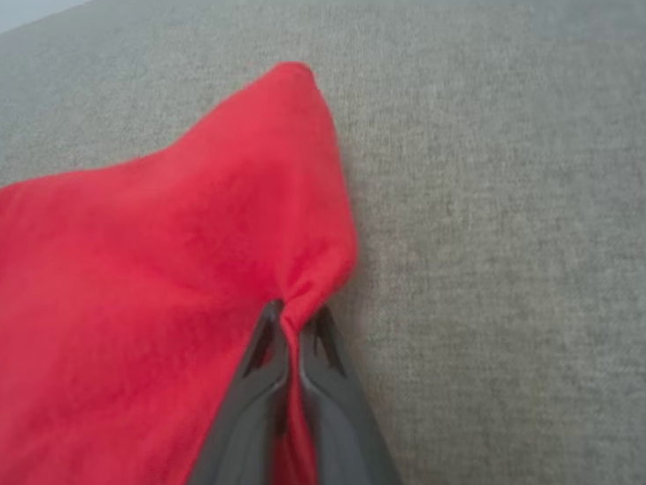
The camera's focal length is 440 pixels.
distance between the surface at (344, 43) and the surface at (520, 152): 9 centimeters
the surface at (569, 433) range from camera: 9 centimeters
range the surface at (12, 267) to the surface at (499, 412): 15 centimeters
